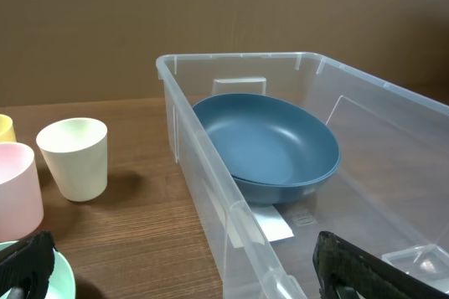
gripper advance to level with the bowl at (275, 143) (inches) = 11
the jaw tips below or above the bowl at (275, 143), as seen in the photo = below
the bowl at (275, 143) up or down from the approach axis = down
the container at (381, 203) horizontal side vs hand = right
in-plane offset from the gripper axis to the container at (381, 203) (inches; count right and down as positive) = (10, 6)
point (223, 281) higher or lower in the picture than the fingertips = lower
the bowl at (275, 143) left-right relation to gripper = right
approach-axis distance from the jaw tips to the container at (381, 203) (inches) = 8
